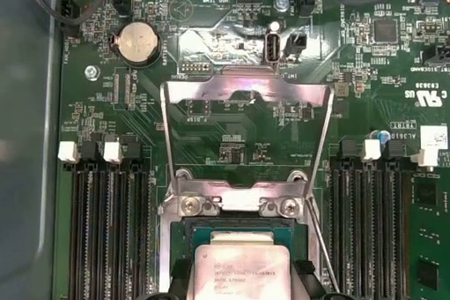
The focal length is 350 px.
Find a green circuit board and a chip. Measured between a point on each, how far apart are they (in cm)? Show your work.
Green circuit board: at (367, 50), depth ~ 17.2 cm
Chip: at (385, 27), depth ~ 17.3 cm
Offset across the image ~ 1.5 cm
Depth offset = 17.3 - 17.2 = 0.1 cm
Distance = sqrt(offset across the image**2 + depth offset**2) = sqrt(1.5**2 + 0.1**2) = 1.5 cm
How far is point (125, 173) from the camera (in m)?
0.167
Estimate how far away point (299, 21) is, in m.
0.174
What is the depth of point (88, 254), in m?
0.166
